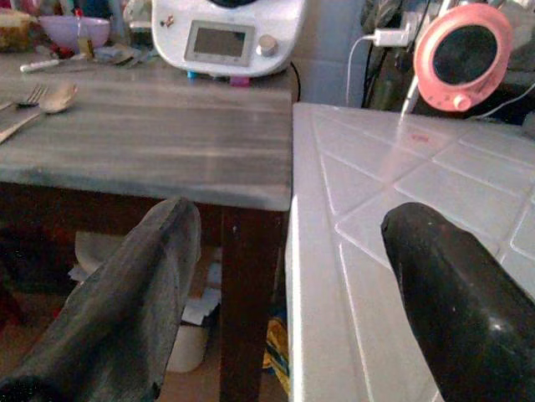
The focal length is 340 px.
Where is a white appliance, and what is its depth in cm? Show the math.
Pixel: (199, 35)
Opposite edges: (153, 38), (297, 38)
Span in the image = 297 - 153 = 144 px
Real span ≈ 25.9 cm
Depth = focal length × real span / span in the image = 340 × 25.9 / 144 = 61.2 cm
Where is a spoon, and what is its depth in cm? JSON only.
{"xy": [56, 100], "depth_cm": 41.8}
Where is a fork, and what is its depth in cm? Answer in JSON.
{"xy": [39, 90], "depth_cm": 45.6}
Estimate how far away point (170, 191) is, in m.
0.30
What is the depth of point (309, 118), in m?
0.50
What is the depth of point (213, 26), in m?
0.60
